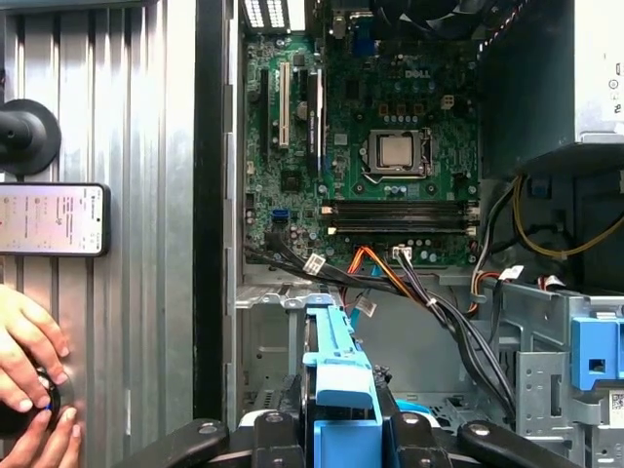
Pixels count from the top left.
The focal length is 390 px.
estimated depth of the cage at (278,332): 42 cm
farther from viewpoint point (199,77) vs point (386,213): point (386,213)
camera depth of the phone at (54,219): 41 cm
